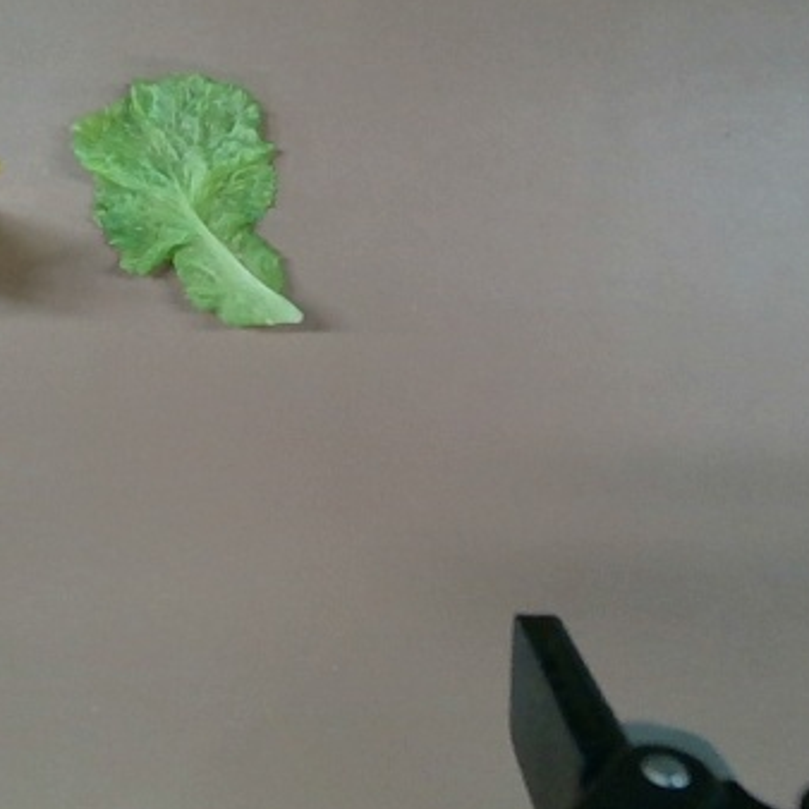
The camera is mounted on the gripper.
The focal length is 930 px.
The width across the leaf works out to 10.7 centimeters.
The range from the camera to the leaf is 54.4 centimeters.
